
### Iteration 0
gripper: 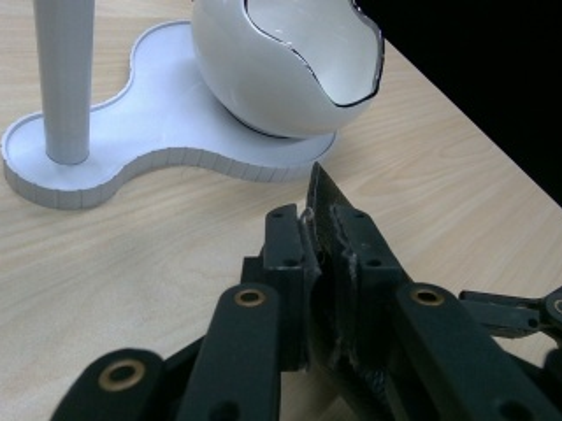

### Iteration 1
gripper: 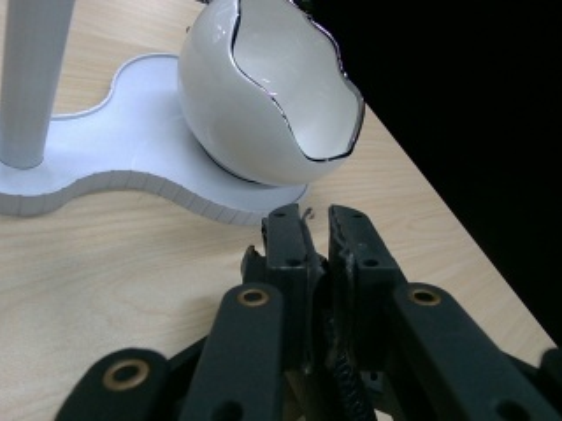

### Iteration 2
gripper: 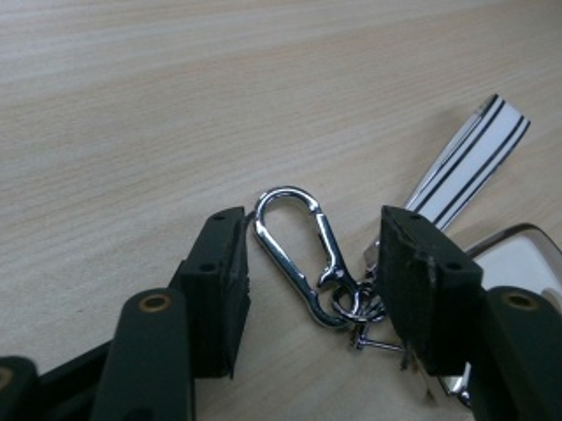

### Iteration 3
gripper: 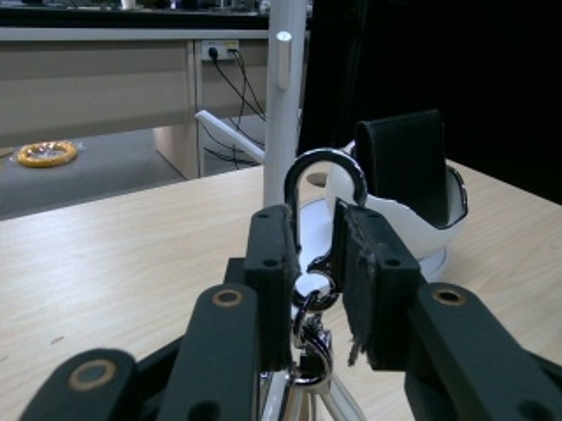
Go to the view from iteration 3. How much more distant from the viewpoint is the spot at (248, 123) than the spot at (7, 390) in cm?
177.9cm
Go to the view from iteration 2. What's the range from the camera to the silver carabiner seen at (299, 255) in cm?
11.9cm
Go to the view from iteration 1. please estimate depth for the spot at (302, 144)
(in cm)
30.4cm
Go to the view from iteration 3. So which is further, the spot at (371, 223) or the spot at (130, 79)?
the spot at (130, 79)
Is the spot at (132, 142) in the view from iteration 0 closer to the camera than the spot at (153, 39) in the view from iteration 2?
no
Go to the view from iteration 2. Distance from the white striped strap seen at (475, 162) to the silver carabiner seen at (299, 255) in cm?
7.1cm
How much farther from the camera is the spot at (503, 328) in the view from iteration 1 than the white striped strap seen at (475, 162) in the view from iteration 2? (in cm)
25.2cm
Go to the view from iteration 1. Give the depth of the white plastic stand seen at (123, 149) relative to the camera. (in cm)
22.7cm
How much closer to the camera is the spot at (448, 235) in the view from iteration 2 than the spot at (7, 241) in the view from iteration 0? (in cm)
3.7cm
